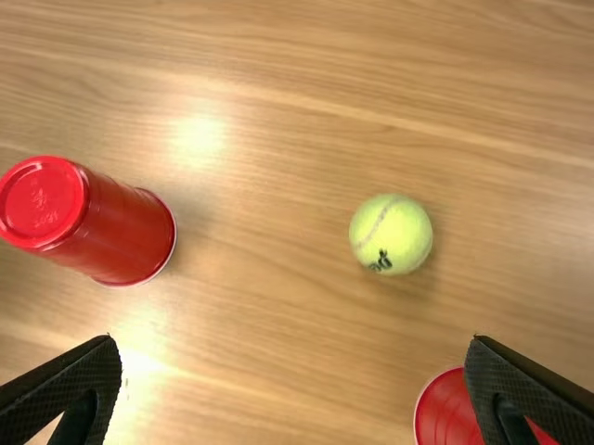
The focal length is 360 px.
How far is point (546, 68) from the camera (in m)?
0.355
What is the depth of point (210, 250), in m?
0.325
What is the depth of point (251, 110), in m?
0.356
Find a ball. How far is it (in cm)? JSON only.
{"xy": [391, 232], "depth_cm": 26.1}
